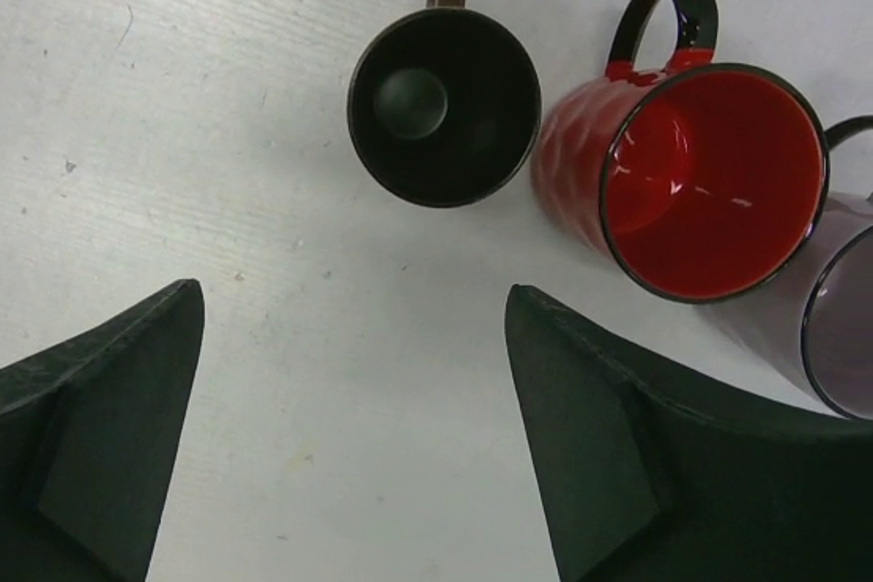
For the quickest grab of the red mug seen at x=684, y=179, should the gripper parked at the right or left edge of the picture be used?
right
Cropping away the upper part of the picture bit by bit, which of the purple mug seen at x=834, y=313 or the black mug seen at x=443, y=108 is the last to remain?
the purple mug
Would pushing the black mug seen at x=443, y=108 to the left, as seen from the camera, move it toward the purple mug seen at x=834, y=313?
no
If the arm must approach the black mug seen at x=443, y=108 from the side without crossing over the purple mug seen at x=834, y=313 in the image, should it come from the left or right?
left
Moving your eyes downward from the top of the picture, which do you hit first: the red mug seen at x=684, y=179 or the purple mug seen at x=834, y=313?
the red mug
